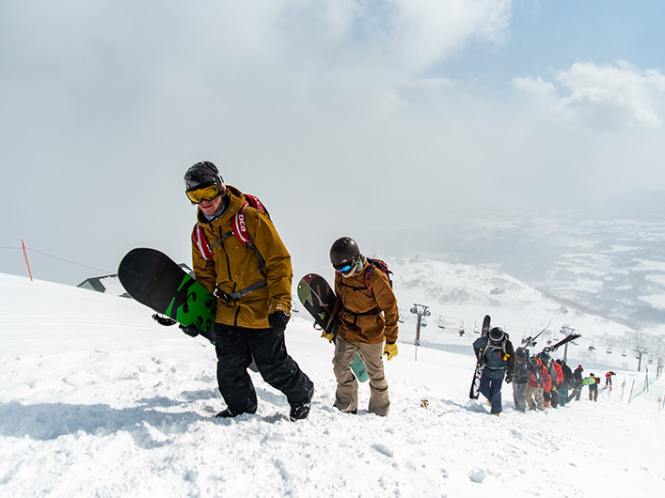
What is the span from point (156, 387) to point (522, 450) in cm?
380

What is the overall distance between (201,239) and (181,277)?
1.44ft

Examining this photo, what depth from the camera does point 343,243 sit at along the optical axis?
4.31 metres

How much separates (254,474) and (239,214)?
6.34 feet

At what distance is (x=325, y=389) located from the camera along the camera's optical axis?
533 cm

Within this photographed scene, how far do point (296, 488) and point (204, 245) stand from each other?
2100 millimetres

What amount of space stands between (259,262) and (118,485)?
180cm

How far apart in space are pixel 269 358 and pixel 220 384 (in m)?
0.49

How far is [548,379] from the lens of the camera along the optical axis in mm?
10805

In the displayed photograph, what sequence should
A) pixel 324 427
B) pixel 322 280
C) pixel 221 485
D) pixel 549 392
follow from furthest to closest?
1. pixel 549 392
2. pixel 322 280
3. pixel 324 427
4. pixel 221 485

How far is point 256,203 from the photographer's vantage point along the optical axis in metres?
3.39

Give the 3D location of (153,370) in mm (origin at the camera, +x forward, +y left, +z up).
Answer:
(4028, 1998, -1364)

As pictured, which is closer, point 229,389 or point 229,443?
point 229,443

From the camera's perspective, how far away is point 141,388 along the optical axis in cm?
349

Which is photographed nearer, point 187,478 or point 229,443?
point 187,478

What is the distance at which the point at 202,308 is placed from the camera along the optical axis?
135 inches

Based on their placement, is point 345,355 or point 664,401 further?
point 664,401

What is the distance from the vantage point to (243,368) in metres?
3.27

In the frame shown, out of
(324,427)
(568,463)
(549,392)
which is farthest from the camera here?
(549,392)

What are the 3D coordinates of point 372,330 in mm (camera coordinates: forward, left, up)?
(4606, -483, -1017)

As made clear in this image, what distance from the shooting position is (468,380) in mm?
12500

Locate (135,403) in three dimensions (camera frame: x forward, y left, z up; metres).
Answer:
(3.14, 1.71, -1.35)

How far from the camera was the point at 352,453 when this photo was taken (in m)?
2.69
